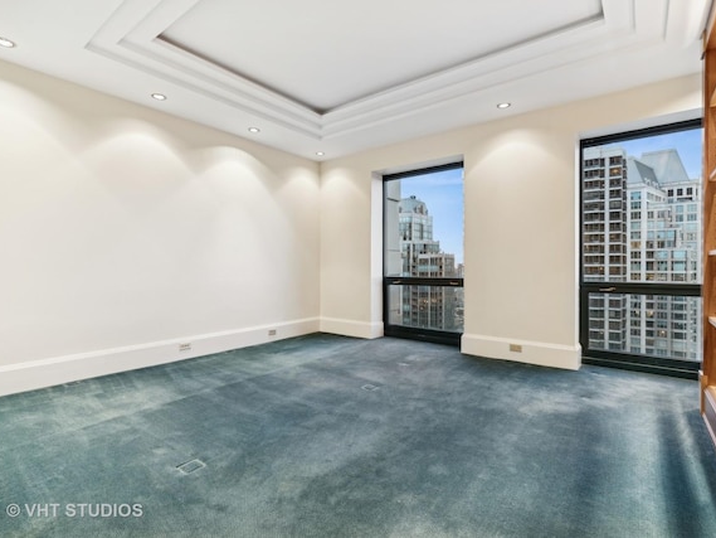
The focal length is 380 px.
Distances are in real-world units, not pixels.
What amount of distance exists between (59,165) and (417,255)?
3.94 meters

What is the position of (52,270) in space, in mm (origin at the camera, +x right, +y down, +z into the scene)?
(-2603, 10, 3335)

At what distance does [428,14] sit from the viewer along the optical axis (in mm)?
2737

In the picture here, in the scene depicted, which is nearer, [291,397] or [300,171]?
[291,397]

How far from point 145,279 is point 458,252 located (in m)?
3.54

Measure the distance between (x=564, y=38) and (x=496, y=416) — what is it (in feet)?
9.21

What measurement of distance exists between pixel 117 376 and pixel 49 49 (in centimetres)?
272

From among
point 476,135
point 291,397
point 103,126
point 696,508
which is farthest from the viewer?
point 476,135

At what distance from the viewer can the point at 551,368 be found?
3.73 meters

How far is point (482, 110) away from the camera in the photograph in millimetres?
3941

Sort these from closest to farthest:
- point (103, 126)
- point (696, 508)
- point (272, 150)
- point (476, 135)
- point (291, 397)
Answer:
point (696, 508) < point (291, 397) < point (103, 126) < point (476, 135) < point (272, 150)

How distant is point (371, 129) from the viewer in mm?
4544

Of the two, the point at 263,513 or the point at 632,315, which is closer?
the point at 263,513

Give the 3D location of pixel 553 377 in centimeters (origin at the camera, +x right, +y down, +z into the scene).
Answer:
(177, 98, 344)

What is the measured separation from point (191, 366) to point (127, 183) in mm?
1903

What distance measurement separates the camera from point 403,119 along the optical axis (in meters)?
4.22

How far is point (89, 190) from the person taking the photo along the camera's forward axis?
11.6ft

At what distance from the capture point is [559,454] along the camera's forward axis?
207 cm

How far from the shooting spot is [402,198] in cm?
549

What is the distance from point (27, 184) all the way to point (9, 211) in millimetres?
249

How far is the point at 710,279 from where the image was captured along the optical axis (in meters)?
2.48

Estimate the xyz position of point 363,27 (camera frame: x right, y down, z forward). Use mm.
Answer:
(41, -1821, 2894)
